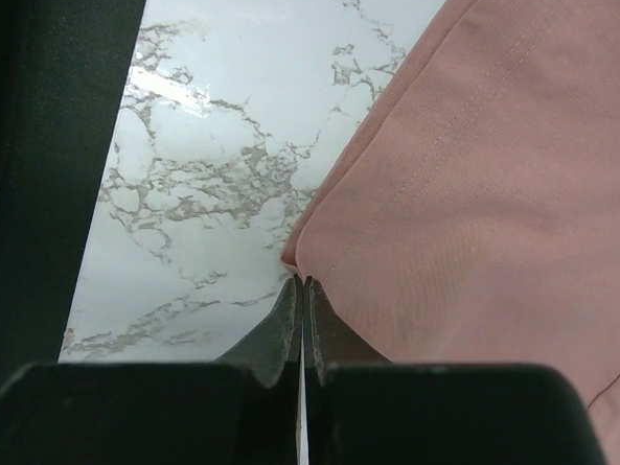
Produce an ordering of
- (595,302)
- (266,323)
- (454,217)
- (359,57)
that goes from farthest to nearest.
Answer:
1. (595,302)
2. (454,217)
3. (359,57)
4. (266,323)

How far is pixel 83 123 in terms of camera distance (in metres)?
0.127

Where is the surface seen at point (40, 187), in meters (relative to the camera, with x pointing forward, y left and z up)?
(0.133, 0.088, 0.015)

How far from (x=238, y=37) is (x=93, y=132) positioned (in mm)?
55

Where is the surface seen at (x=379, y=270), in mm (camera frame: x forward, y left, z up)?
(154, -26, -14)

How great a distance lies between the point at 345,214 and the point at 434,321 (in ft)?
0.191

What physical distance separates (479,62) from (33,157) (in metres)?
0.147

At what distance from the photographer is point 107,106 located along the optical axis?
126 millimetres

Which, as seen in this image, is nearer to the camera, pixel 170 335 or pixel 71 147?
pixel 71 147

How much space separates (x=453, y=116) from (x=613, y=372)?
0.159 meters

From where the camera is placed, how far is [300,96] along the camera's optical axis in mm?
131

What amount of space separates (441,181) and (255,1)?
83mm

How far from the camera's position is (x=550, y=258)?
16.3cm

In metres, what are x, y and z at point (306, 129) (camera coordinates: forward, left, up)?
(0.135, 0.001, 0.034)

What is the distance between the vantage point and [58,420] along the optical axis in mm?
31

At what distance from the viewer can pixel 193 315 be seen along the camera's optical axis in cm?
15.6

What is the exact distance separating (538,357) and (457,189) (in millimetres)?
97

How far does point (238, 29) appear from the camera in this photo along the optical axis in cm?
12.1

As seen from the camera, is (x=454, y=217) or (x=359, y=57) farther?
(x=454, y=217)

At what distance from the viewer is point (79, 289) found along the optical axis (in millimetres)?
146

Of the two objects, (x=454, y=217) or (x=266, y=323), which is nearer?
(x=266, y=323)

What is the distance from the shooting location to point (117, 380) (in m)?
0.033

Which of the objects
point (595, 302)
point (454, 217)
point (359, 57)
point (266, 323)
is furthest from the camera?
point (595, 302)
